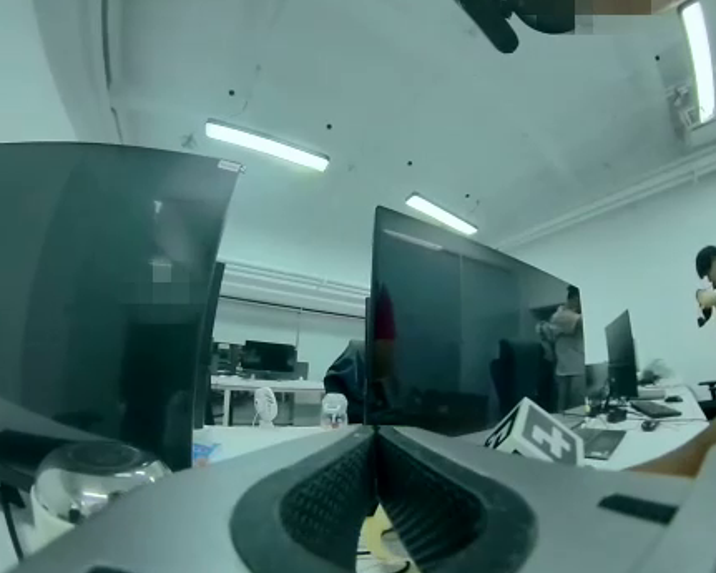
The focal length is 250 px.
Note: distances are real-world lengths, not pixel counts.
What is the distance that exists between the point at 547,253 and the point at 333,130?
10.713 ft

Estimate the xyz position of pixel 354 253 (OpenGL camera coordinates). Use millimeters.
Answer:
(-54, 531, -3967)

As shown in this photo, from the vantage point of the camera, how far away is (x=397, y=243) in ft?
1.02

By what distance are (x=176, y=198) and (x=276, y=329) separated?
139.87 inches

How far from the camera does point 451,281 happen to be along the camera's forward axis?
1.105 ft

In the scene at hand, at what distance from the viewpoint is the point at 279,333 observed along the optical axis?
354.5 centimetres

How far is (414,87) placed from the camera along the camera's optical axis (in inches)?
80.54

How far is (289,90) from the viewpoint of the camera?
213.9cm

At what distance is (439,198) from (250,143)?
260.2cm

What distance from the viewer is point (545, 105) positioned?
187.4cm

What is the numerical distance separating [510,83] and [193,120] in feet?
11.06

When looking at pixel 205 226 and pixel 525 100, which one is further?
pixel 525 100

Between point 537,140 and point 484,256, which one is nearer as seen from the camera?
point 484,256

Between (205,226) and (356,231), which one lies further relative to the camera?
(356,231)

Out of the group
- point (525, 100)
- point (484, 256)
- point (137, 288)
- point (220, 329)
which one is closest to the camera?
point (137, 288)

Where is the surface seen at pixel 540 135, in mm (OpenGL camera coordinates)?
(2042, 1747, -2210)

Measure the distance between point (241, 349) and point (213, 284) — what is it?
2968 millimetres

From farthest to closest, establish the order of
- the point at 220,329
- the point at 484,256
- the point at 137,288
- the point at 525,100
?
1. the point at 220,329
2. the point at 525,100
3. the point at 484,256
4. the point at 137,288

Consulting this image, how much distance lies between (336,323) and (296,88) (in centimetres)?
316.9

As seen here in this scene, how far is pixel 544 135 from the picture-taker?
2.20 meters

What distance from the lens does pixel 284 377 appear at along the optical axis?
3101 mm

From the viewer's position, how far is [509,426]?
0.514 ft

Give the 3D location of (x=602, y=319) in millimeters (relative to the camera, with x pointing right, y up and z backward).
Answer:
(2948, -374, -2261)
